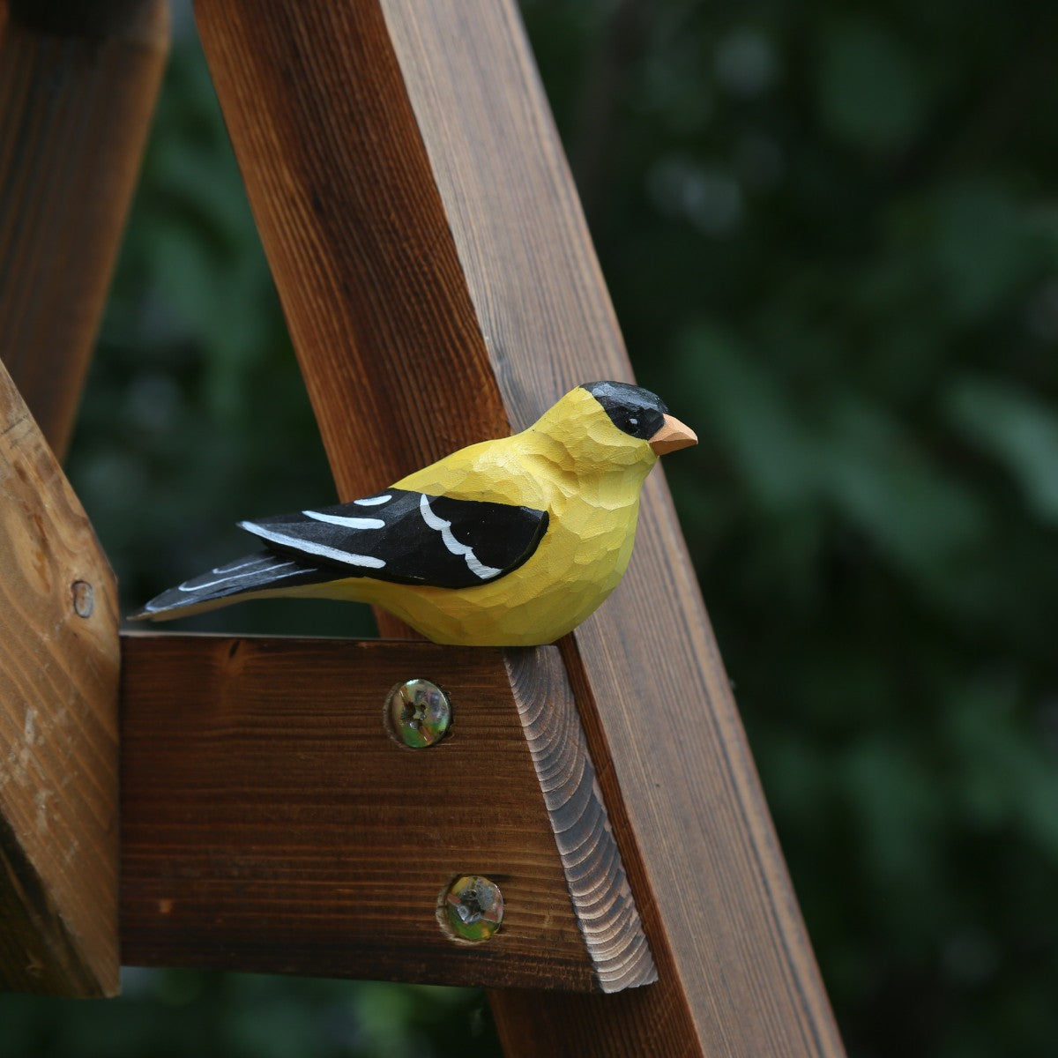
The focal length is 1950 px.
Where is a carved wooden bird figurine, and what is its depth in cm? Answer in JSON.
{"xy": [472, 530], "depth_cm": 43.4}
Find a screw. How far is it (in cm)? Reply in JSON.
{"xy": [418, 712], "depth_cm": 44.8}
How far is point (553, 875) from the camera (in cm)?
43.6
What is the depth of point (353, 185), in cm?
47.9
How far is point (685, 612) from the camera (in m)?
0.51
